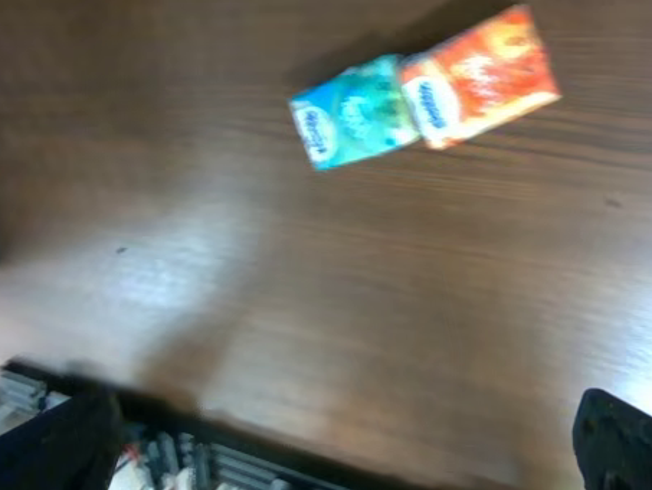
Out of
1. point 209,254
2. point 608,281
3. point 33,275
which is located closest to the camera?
point 608,281

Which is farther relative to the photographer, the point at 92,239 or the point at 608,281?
the point at 92,239

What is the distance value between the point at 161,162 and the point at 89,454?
14.01 inches

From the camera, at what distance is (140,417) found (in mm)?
561

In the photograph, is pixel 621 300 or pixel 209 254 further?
pixel 209 254

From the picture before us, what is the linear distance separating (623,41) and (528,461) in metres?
0.312

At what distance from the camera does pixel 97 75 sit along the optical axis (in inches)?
15.89

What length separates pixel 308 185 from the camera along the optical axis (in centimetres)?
35.9

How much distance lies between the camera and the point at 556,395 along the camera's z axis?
0.339 metres

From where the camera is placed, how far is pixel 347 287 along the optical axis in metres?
0.379

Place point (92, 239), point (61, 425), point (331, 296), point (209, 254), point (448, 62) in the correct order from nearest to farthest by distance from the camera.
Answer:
point (61, 425) → point (448, 62) → point (331, 296) → point (209, 254) → point (92, 239)

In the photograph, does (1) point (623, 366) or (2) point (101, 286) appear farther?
(2) point (101, 286)

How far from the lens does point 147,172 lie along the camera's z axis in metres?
0.420

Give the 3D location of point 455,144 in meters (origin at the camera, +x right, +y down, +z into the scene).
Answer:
(0.086, -0.066, 0.303)

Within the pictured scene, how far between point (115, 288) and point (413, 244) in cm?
32.7

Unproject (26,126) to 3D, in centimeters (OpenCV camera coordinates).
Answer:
(-29.0, -11.5, 46.1)

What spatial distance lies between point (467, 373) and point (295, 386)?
0.537 feet

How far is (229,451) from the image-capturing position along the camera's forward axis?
51.0cm

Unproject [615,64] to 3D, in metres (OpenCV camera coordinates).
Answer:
(0.162, -0.101, 0.251)

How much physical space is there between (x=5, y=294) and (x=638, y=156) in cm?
66.7

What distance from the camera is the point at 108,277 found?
49.4 centimetres

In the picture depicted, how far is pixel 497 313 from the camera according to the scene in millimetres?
334

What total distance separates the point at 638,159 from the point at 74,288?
0.538 m
